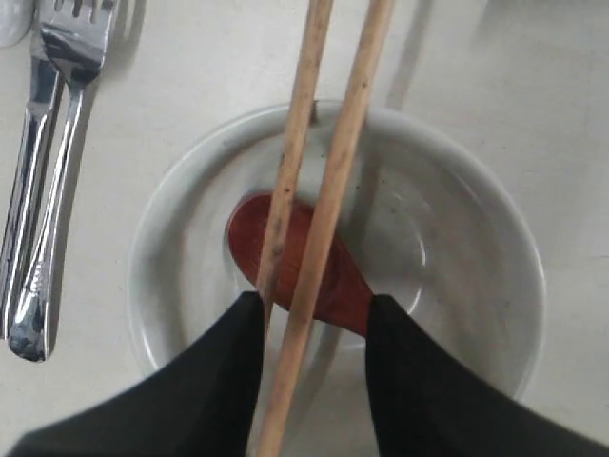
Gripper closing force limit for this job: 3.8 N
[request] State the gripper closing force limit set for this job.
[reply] 3.8 N
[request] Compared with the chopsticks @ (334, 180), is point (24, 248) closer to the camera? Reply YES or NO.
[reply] NO.
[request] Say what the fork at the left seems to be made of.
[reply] Shiny metal
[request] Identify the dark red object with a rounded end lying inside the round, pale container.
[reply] It looks like a spoon.
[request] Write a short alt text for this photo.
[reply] Gripper above a bowl with chopsticks and cutlery nearby
